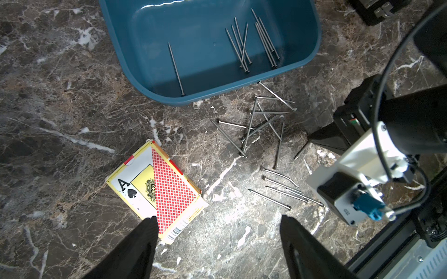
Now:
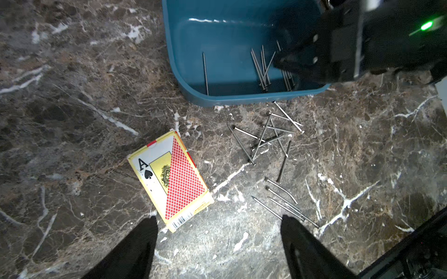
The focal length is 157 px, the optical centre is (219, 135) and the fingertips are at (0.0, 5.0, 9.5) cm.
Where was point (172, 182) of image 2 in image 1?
[159, 196]
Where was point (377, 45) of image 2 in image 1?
out of view
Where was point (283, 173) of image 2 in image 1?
[279, 159]
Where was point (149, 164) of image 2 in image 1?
[131, 182]
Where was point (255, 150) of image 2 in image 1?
[245, 140]
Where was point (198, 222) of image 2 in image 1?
[197, 226]
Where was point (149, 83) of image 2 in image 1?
[115, 93]
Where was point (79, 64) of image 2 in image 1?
[31, 88]
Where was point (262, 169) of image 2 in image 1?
[256, 159]
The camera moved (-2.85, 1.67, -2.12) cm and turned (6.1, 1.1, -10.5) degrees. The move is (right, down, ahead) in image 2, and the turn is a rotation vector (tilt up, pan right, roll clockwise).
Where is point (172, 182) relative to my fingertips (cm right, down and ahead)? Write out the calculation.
In image 1: (159, 196)
Lens distortion: small
With the camera's turn undone = (159, 196) rotated by (-6.1, -1.1, 10.5) degrees = (140, 203)
Parallax in x = 140 - 172 = -32 px
Pixels from centre = 140 - 219 = -79 px
Depth = (focal length · move right - pixels from centre · move ahead) / parallax = (157 · (-2.85) - (-79) · (-2.12)) / (-32) = (-447.45 - 167.48) / (-32) = -614.93 / (-32) = 19.2 cm
Right of the camera ≈ -5.8 cm
Down from the camera ≈ 5.4 cm
From the fingertips = (right, down, depth) - fingertips = (-5.8, 5.4, 19.2) - (0.0, 5.0, 9.5) = (-5.8, 0.4, 9.7) cm
Between the fingers? no
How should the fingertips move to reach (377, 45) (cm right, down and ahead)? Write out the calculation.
In image 1: out of view, so can't triangulate
Estimated depth ≈ 14.2 cm
Right of the camera ≈ 14.4 cm
Down from the camera ≈ -7.7 cm
From the fingertips = (right, down, depth) - fingertips = (14.4, -7.7, 14.2) - (0.0, 5.0, 9.5) = (14.4, -12.7, 4.7) cm
Between the fingers? no
